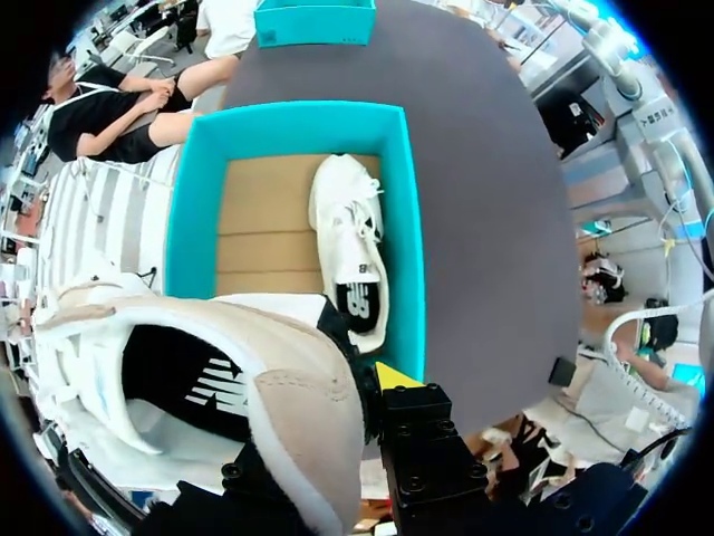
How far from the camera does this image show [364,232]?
29.2 cm

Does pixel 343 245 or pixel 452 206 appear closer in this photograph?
pixel 343 245

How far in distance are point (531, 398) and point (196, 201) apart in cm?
83.6

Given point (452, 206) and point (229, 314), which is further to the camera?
point (452, 206)

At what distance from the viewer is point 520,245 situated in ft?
1.44

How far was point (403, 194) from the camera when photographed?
0.925 ft

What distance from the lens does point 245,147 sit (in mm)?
329

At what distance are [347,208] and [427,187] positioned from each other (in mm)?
204

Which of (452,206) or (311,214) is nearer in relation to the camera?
(311,214)

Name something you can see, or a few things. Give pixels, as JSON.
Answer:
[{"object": "lifted shoe", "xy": [224, 370]}]

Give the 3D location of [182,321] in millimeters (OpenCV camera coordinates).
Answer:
(-57, 16, 62)

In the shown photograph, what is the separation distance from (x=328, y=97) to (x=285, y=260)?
357 mm

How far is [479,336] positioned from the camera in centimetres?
41.1

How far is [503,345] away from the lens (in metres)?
0.42

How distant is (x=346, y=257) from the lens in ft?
0.91

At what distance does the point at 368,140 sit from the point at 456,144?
0.748 feet

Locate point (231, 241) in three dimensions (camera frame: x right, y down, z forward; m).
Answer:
(-0.205, -0.053, 0.351)

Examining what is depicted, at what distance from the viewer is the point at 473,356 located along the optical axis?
1.337 feet
